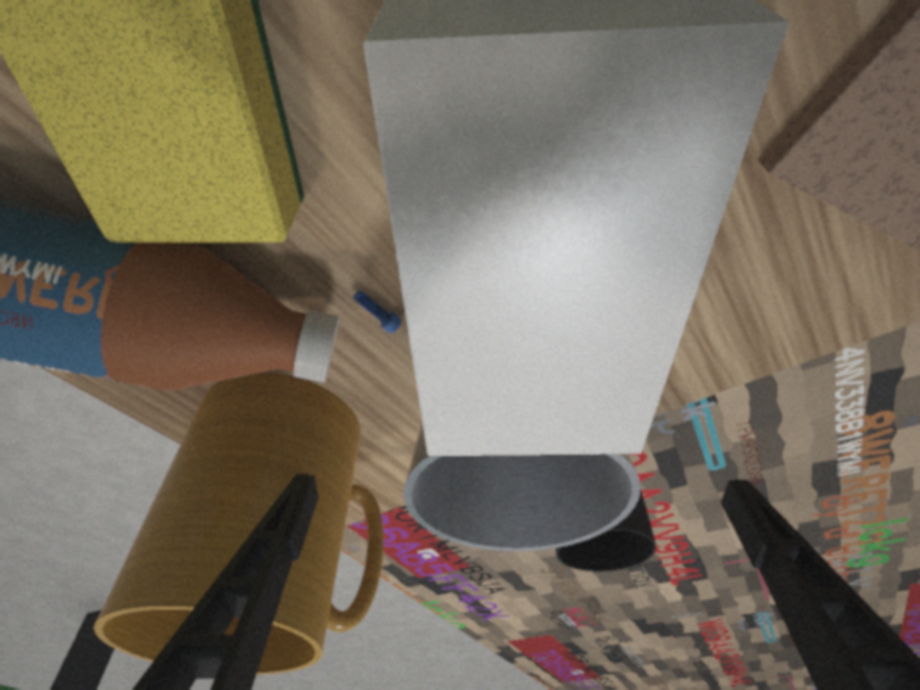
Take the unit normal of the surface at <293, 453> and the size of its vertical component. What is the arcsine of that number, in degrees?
1
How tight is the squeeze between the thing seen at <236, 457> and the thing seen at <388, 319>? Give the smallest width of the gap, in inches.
2.5
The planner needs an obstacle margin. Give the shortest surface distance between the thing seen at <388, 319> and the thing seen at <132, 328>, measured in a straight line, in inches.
0.5
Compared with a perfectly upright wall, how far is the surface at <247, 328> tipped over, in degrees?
35
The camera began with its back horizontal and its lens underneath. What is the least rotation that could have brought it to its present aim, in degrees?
45
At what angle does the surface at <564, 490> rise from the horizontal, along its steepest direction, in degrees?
82
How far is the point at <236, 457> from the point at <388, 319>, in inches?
3.8
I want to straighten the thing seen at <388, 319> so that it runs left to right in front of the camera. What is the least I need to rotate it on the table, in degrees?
51
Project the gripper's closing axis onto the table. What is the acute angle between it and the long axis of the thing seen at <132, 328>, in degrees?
17
